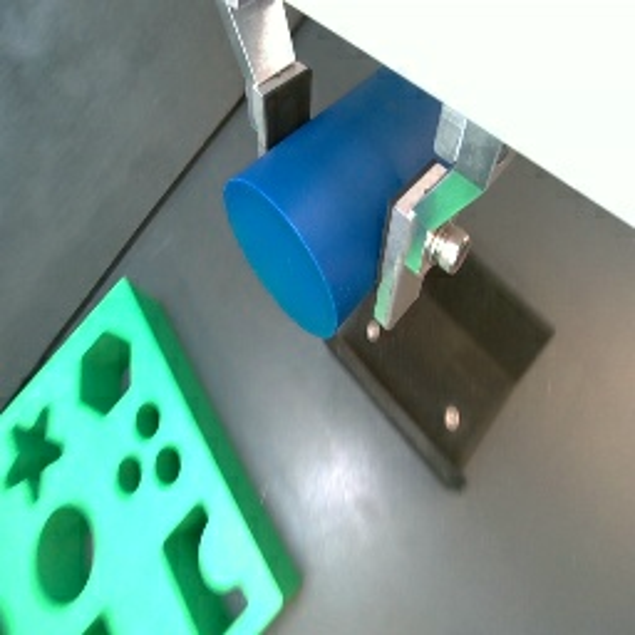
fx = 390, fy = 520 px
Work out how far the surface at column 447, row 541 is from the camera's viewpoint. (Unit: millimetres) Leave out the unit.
273
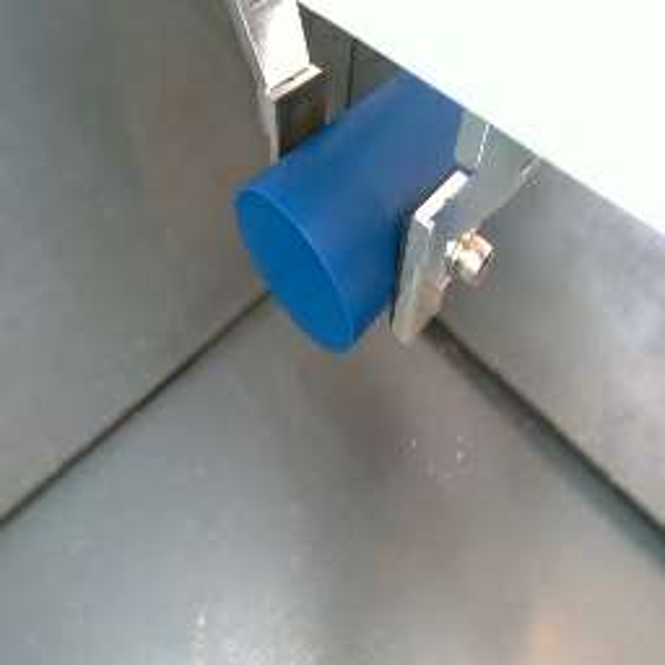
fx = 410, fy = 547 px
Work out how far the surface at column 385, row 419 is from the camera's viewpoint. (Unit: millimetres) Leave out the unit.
223
